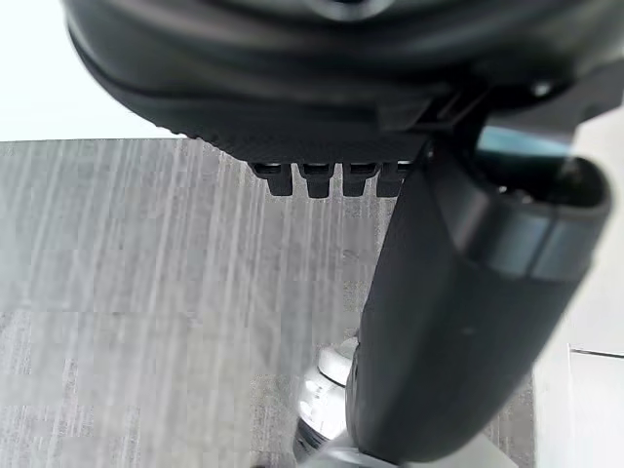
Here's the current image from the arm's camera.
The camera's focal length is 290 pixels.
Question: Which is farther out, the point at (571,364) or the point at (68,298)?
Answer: point at (68,298)

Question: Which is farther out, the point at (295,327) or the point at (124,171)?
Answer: point at (124,171)

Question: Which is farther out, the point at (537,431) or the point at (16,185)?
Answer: point at (16,185)

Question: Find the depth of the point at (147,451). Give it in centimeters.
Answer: 56

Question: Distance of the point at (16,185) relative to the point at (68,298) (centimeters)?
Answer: 35

